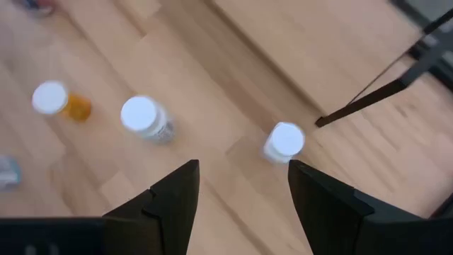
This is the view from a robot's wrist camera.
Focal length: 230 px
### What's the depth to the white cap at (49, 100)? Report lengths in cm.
Approximately 30.7 centimetres

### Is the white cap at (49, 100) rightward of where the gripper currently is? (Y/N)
N

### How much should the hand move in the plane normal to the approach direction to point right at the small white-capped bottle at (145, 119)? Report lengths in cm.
Left by 10.4 centimetres, down by 2.9 centimetres

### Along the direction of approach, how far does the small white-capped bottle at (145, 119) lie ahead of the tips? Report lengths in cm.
Approximately 16.2 centimetres

